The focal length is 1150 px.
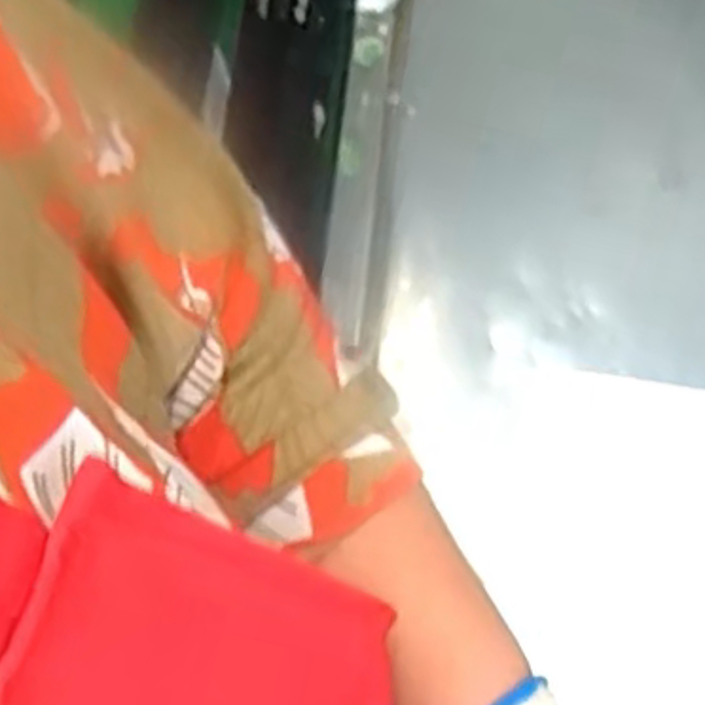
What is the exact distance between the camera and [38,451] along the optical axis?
0.709 ft

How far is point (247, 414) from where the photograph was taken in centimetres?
33.9

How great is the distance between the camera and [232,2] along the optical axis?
2.123ft

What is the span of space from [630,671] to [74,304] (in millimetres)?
275

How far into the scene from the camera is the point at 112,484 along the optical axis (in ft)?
0.69

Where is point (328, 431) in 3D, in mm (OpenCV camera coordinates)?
(-6, 24, 343)

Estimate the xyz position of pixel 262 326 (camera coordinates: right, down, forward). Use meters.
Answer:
(-0.026, -0.007, 0.346)

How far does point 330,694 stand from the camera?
0.25 metres

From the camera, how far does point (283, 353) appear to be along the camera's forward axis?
347 millimetres

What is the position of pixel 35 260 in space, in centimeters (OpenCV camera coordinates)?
(-6.3, -1.8, 24.4)

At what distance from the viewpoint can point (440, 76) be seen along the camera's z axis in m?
0.73

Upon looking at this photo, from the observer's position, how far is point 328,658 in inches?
9.98

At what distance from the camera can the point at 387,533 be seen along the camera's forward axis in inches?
13.28
